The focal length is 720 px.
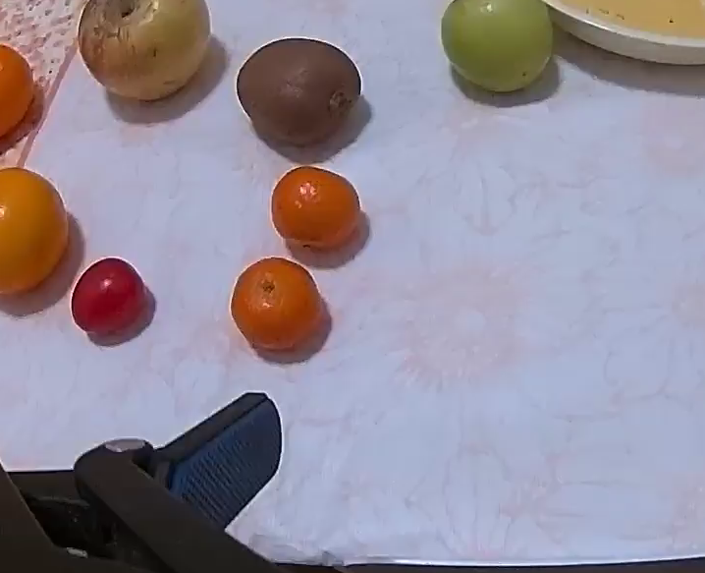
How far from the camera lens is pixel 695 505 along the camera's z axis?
23.9 centimetres

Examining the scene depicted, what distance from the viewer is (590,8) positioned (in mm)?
372

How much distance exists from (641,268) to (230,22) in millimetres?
274

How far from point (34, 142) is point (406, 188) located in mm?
220

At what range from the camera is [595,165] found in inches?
12.77

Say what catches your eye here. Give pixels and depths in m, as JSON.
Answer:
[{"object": "table", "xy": [598, 312], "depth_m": 0.287}, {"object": "green apple", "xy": [497, 31], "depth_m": 0.323}, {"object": "kiwi", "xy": [298, 90], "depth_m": 0.327}]

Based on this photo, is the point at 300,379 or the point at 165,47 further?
the point at 165,47

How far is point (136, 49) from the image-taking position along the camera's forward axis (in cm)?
34.4

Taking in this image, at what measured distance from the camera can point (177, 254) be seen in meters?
0.33

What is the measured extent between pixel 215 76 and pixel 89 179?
8.9 centimetres

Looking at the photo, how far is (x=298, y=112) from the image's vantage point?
0.33 meters

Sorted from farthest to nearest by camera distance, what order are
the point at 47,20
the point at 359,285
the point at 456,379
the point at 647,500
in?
the point at 47,20 → the point at 359,285 → the point at 456,379 → the point at 647,500

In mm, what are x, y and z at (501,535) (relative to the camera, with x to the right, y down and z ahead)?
(50, 89, 248)

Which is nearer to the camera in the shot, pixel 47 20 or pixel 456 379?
pixel 456 379

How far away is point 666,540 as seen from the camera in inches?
9.24

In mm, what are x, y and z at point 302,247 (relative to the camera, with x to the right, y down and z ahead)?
(-22, -17, 325)

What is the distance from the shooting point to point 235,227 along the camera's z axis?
0.34 m

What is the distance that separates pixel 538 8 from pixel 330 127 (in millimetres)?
114
